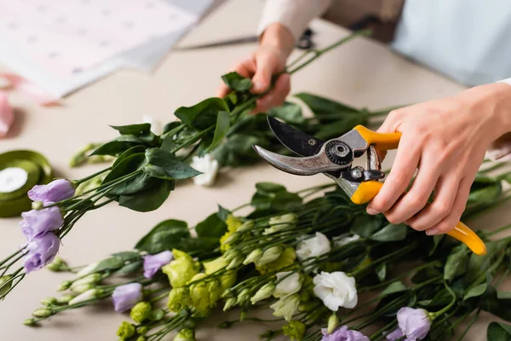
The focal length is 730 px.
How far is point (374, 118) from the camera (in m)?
0.824
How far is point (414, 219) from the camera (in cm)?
59.6
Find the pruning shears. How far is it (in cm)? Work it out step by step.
Position in the image: (343, 167)
Opposite edges: (268, 123), (485, 245)
Size in pixels = √((485 - 268)² + (245 - 123)²) = 249 px
True size ≈ 20.0 cm
Depth = focal length · true size / size in pixels = 730 · 20.0 / 249 = 58.6 cm
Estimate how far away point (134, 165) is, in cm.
57.2
